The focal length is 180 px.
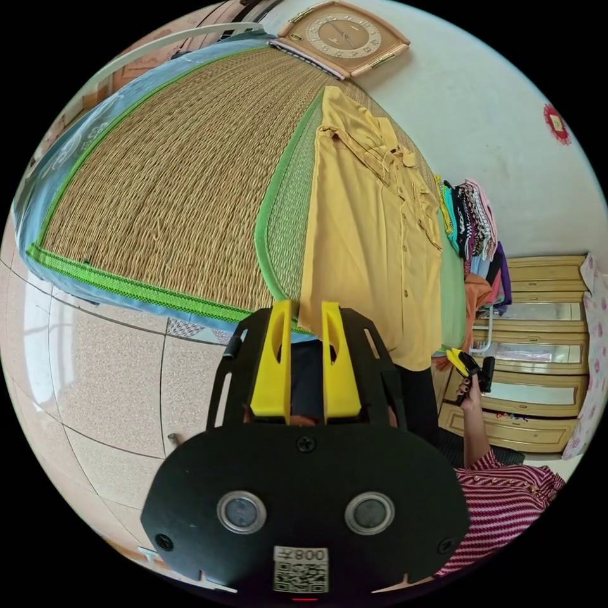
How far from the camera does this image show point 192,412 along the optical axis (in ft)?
2.03

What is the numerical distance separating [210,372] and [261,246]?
2.243 feet

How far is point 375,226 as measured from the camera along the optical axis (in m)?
0.32

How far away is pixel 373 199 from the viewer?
0.32 metres

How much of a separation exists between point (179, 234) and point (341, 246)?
208 mm

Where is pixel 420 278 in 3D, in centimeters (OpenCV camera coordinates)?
(31.8, -8.9, 43.8)

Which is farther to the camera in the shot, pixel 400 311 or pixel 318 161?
pixel 400 311

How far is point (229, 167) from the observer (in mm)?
164

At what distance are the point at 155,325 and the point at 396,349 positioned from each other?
0.81 metres

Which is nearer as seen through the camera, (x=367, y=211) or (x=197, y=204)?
(x=197, y=204)

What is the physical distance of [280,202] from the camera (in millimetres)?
202

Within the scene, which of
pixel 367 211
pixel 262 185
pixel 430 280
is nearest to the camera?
pixel 262 185

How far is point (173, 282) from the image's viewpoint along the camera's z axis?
13.9 cm

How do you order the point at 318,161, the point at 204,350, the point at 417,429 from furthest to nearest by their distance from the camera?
the point at 204,350, the point at 417,429, the point at 318,161

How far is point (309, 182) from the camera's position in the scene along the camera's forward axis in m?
0.23

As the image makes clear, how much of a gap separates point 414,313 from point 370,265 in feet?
0.64

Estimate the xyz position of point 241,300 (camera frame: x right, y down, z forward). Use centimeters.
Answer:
(-7.0, -1.1, 18.0)

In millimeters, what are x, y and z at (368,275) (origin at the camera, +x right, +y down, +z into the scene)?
(105, -60, 293)

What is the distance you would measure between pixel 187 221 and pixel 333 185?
22.0 centimetres

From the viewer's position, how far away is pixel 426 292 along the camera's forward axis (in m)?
0.46

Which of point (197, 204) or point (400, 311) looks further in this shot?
point (400, 311)

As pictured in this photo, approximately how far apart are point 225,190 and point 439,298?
2.286ft

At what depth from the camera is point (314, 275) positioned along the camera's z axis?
8.70 inches
